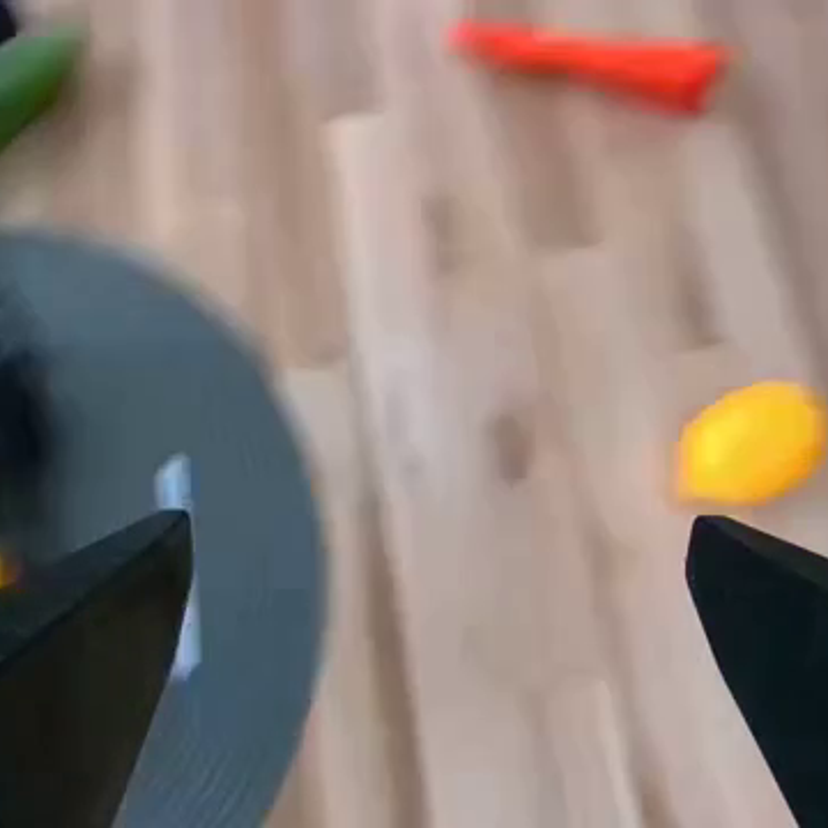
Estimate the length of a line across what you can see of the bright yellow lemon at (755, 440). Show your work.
Real span ≈ 5.1 cm
Edges: (755, 385), (755, 502)
Span in pixels = 502 - 385 = 117 px
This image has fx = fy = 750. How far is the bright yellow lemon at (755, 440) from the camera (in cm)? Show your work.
Depth = focal length * real span / span in pixels = 750 * 5.1 / 117 = 32.7 cm
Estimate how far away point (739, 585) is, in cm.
9.4
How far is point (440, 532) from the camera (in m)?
0.352
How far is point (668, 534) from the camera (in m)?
0.347
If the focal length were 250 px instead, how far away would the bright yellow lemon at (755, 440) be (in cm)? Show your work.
Depth = focal length * real span / span in pixels = 250 * 5.1 / 117 = 10.9 cm
